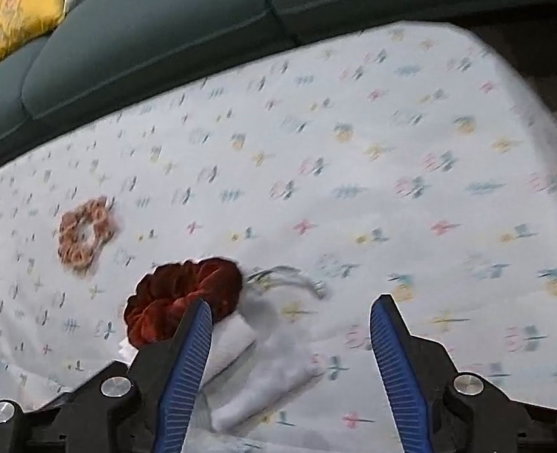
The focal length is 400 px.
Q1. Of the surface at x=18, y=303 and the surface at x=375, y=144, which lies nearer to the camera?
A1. The surface at x=375, y=144.

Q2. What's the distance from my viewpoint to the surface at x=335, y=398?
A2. 230 millimeters.

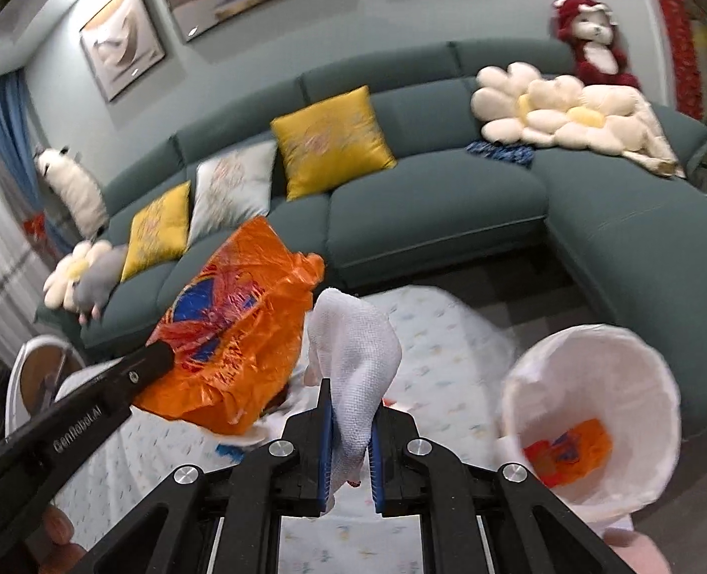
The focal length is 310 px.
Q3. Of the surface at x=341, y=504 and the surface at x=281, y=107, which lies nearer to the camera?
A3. The surface at x=341, y=504.

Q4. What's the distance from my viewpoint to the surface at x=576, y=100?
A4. 897 millimeters.

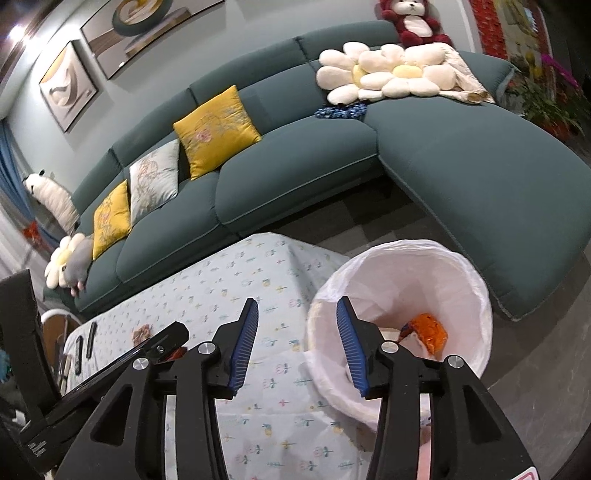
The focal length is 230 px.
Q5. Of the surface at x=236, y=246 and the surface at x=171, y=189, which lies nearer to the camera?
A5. The surface at x=236, y=246.

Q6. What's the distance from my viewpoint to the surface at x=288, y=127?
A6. 1043 millimeters.

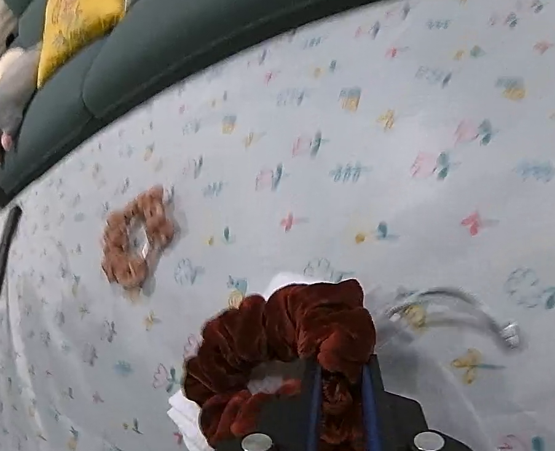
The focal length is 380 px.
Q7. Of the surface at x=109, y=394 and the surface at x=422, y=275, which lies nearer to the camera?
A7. The surface at x=422, y=275.

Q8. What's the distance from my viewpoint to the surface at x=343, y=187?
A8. 202 millimeters.

